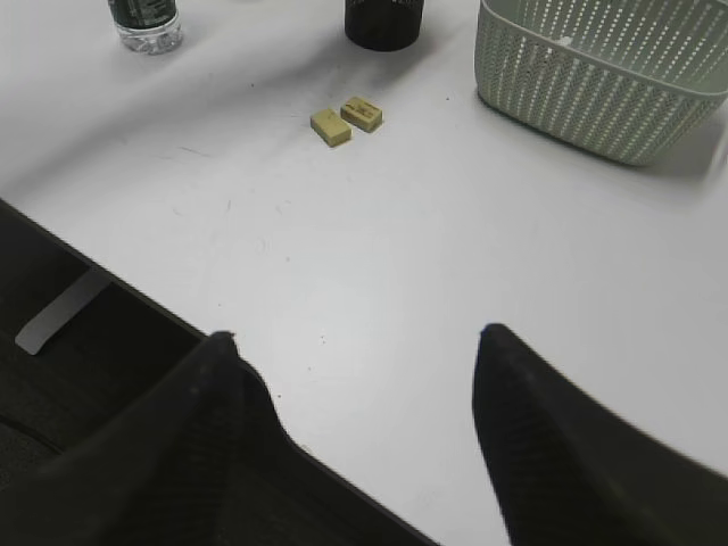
The spot at pixel (55, 507) lies at roughly 62 mm from the camera.
From the lens, the spot at pixel (601, 341) is about 376 mm away.
From the look of it, the spot at pixel (275, 470) is 1056 mm from the camera.
The spot at pixel (598, 382) appears at a camera distance of 358 mm.
